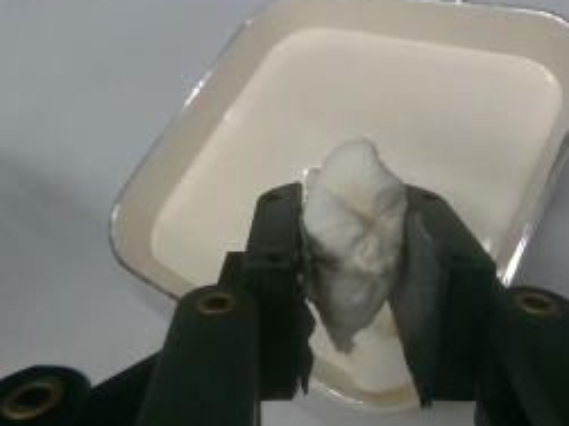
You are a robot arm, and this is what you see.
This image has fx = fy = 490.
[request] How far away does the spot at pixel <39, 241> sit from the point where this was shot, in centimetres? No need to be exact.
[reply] Around 24 centimetres.
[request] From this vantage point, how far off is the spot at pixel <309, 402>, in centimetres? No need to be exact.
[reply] Approximately 16 centimetres.
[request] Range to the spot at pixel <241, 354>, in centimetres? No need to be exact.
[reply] That's 6 centimetres.
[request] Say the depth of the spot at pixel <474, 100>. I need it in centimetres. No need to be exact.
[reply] I'd say 19 centimetres.
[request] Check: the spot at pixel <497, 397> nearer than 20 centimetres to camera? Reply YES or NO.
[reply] YES
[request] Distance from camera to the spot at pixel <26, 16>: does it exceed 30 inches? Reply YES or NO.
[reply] NO
